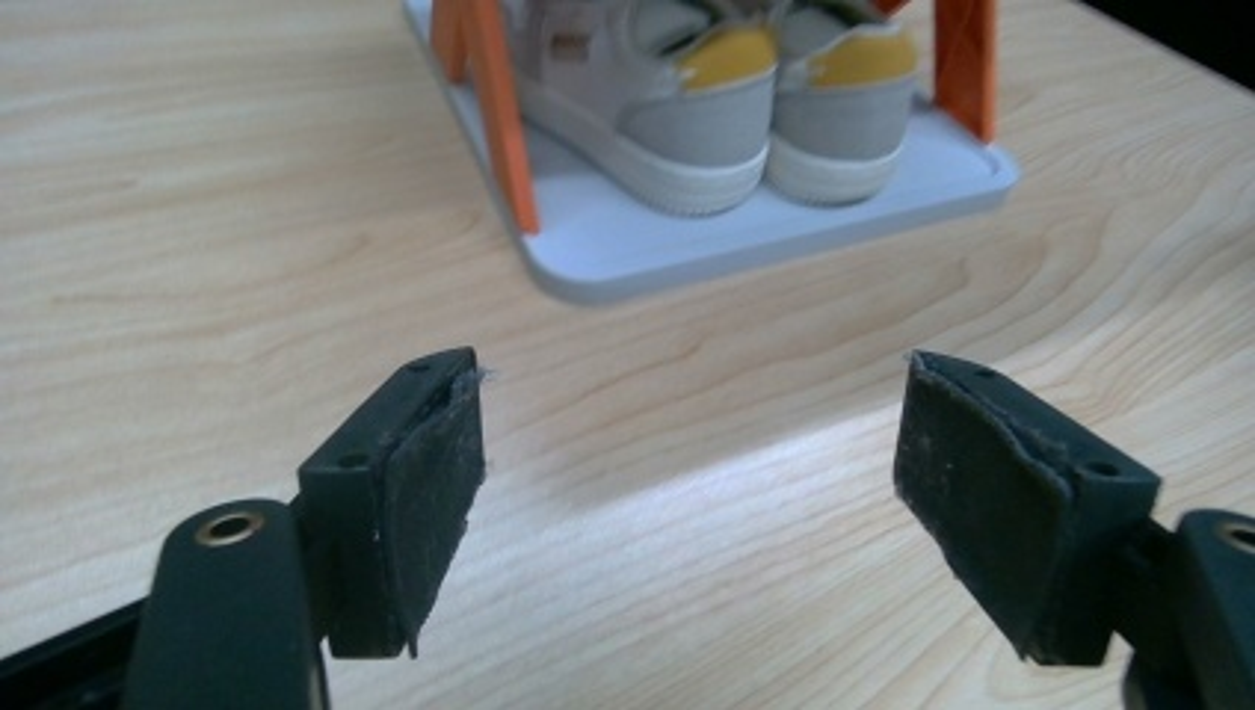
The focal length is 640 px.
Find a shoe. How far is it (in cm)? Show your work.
Location: (848, 51)
Edge pixels: (778, 100), (911, 103)
Apparent span = √((911 - 778)² + (103 - 100)²) = 133 px
Real span ≈ 5.1 cm
Depth = focal length · real span / apparent span = 640 · 5.1 / 133 = 24.5 cm
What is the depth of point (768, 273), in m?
0.254
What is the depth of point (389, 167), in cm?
26.9
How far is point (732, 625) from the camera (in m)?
0.167
